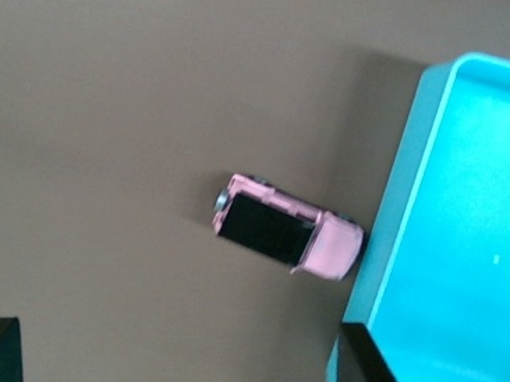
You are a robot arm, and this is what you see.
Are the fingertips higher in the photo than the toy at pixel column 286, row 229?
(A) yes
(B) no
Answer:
B
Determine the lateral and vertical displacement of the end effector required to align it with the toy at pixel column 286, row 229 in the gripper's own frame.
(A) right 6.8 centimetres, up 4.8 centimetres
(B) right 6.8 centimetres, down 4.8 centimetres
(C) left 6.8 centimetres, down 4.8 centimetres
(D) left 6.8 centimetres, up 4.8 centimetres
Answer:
B
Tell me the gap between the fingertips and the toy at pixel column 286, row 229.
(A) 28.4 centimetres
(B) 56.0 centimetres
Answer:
A
